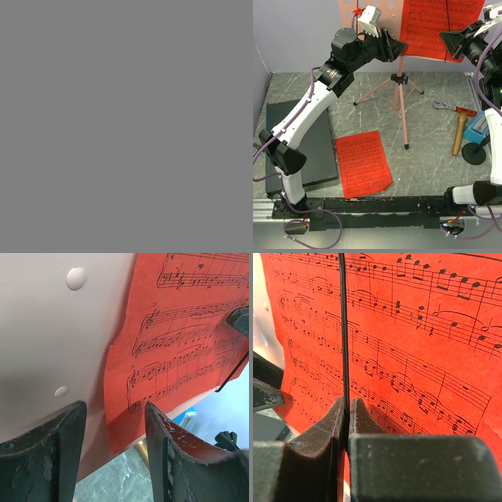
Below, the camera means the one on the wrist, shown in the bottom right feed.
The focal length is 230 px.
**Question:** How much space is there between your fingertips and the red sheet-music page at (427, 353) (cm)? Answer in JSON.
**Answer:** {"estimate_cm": 6.1}

